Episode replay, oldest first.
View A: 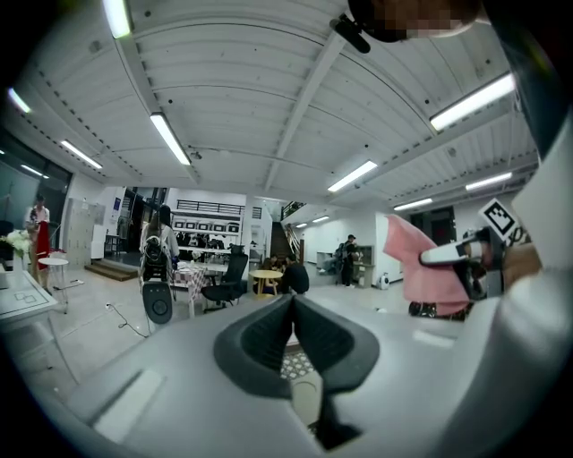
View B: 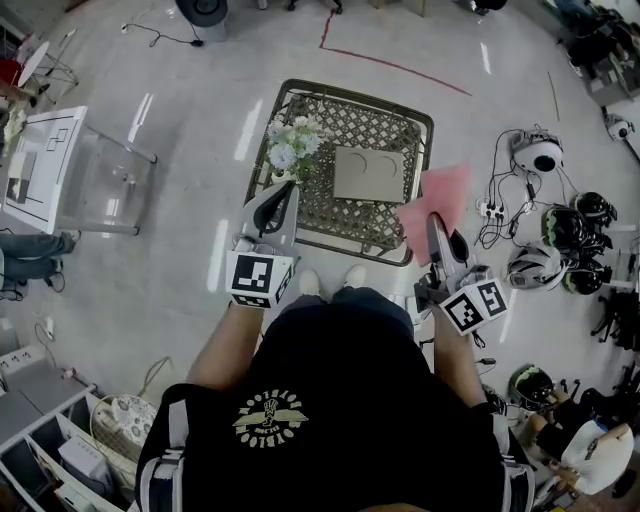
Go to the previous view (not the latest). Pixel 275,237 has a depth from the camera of 4.99 meters.
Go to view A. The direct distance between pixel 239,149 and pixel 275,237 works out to 3.35 meters.
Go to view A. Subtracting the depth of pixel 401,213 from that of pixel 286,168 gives -1.58 meters.
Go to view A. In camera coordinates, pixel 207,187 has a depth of 3.26 meters.
